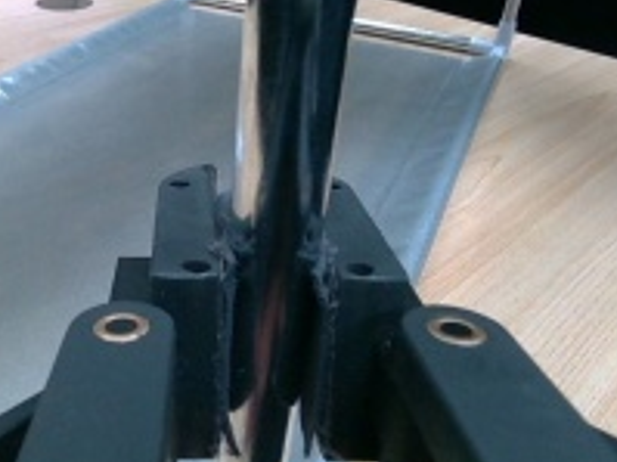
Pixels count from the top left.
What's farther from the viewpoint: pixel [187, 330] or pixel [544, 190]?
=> Pixel [544, 190].
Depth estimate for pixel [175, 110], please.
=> Approximately 38.8 centimetres.
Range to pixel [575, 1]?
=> Approximately 102.7 centimetres.
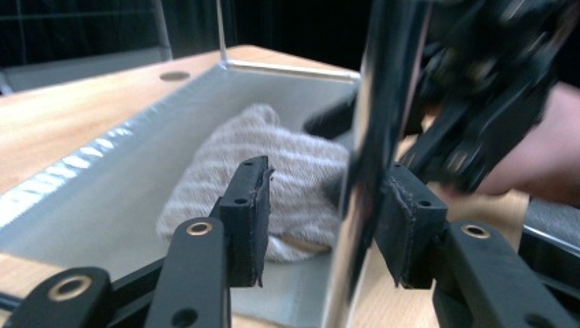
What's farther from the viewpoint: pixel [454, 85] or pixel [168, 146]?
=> Pixel [168, 146].
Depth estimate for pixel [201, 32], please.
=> Approximately 211.0 centimetres.
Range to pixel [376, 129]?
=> Approximately 6.1 centimetres.
